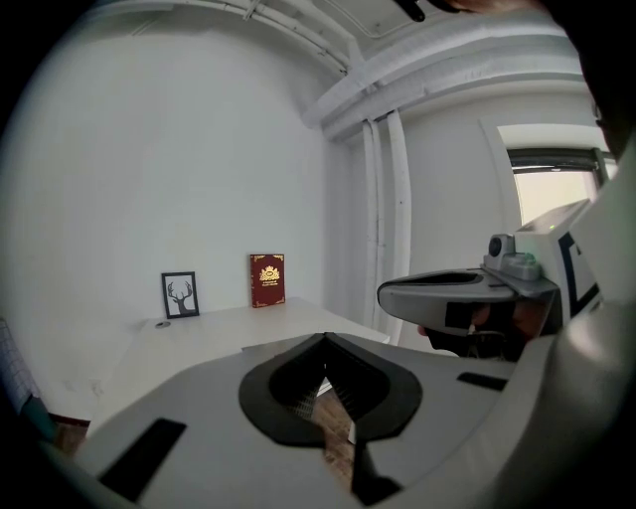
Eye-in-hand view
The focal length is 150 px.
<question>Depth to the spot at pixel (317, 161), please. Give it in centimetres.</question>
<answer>roughly 94.8 centimetres</answer>
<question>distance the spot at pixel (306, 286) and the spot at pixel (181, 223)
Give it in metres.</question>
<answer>roughly 0.747 metres</answer>
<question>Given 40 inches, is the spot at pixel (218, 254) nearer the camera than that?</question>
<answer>yes</answer>
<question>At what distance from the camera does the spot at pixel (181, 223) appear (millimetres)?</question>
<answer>roughly 499 millimetres</answer>
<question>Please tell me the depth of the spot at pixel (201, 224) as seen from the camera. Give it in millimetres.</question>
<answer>roughly 557 millimetres</answer>
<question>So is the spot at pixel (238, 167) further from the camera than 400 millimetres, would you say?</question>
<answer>yes</answer>
